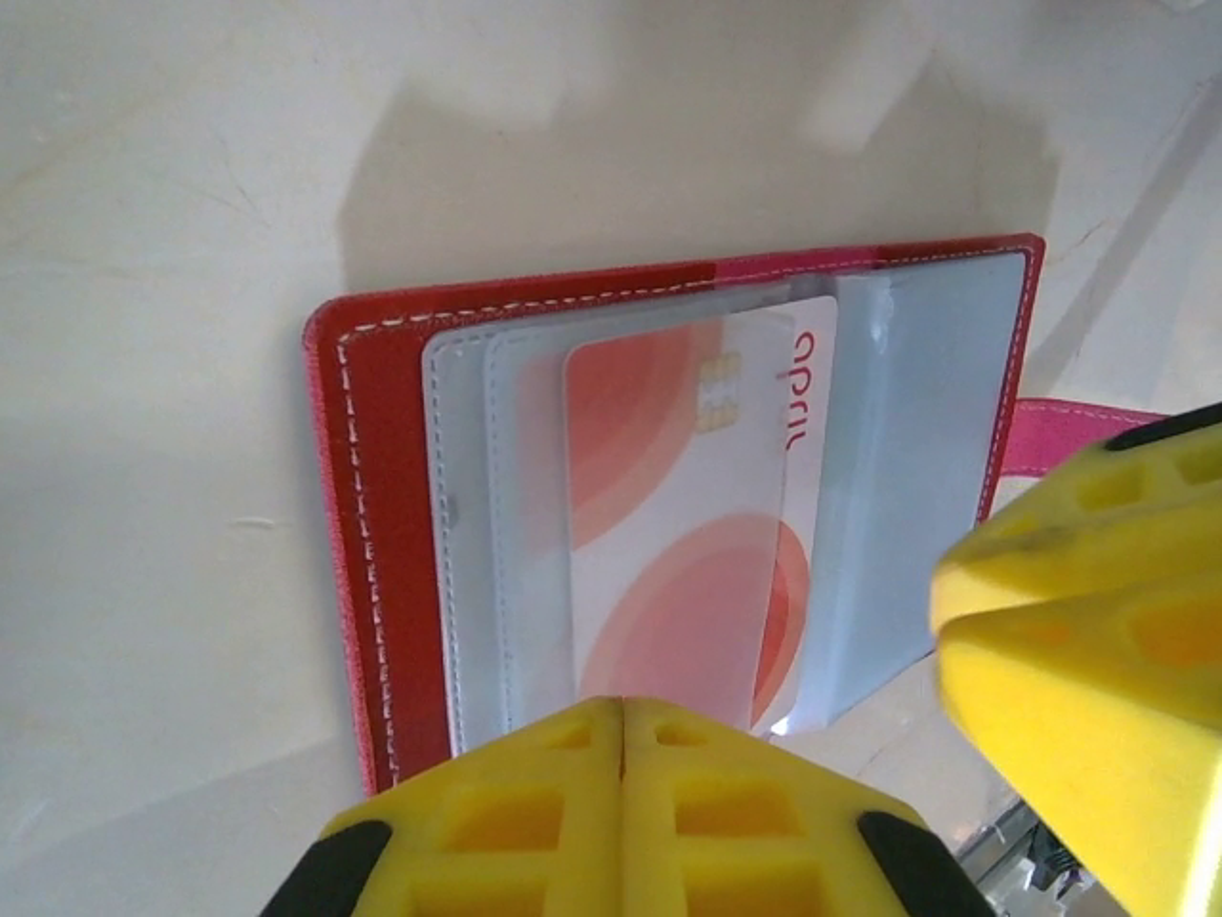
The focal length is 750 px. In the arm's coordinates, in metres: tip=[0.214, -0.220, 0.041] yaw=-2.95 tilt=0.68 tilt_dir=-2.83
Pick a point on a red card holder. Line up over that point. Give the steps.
Red card holder: at (367, 339)
Where the gripper would land: (546, 670)
Gap right in the picture ≈ -0.019 m
Gap up in the picture ≈ 0.050 m
Picture right, in the arm's axes = (cos(yaw), sin(yaw)) = (cos(-2.95), sin(-2.95)) = (-0.982, -0.190)
Picture up, in the arm's axes = (-sin(yaw), cos(yaw)) = (0.190, -0.982)
Move = gap right × picture right + gap up × picture up = -0.019 × (-0.982, -0.190) + 0.050 × (0.190, -0.982) = (0.028, -0.045) m
New position = tip + move = (0.214, -0.220) + (0.028, -0.045) = (0.242, -0.265) m
Length of the move = √(0.028² + (-0.045)²) = 0.053 m
Lined up already (within 0.02 m)? 0.053 ≥ 0.02, so no
